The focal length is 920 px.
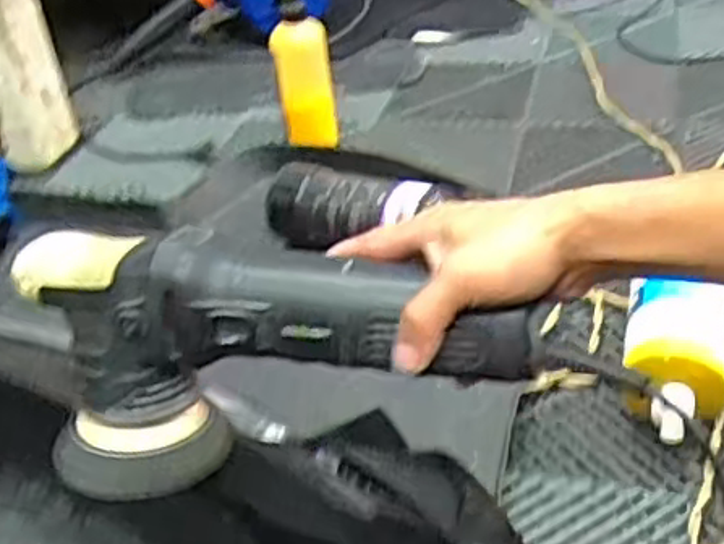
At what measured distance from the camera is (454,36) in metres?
1.37

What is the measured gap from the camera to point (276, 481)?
0.60 metres

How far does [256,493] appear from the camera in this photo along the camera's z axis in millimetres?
590

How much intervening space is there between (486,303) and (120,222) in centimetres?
66.2

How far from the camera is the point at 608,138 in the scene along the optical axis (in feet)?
3.58

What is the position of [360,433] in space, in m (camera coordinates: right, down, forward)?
(-0.001, 0.119, 0.690)

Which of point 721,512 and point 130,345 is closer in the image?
point 130,345

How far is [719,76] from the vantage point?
1.23 metres

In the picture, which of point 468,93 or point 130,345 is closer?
point 130,345

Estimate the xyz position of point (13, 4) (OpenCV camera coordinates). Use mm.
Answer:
(-420, -324, 1130)

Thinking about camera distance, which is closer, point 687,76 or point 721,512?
point 721,512

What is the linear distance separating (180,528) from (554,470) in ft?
0.97

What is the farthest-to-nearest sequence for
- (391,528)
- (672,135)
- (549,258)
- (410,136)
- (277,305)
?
(410,136) > (672,135) > (391,528) > (277,305) > (549,258)

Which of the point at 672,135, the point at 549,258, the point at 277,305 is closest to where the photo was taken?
the point at 549,258

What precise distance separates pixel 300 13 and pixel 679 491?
2.276 feet

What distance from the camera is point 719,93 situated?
1225 millimetres

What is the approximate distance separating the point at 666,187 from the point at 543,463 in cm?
35.1

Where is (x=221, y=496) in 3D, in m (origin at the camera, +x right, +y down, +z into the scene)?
(-0.086, 0.137, 0.579)

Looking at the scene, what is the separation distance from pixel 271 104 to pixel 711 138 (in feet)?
1.91

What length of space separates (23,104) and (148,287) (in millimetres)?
750

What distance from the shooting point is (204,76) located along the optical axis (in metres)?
1.37

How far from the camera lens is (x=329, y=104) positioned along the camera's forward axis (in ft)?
3.68

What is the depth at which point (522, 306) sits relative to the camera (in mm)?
476
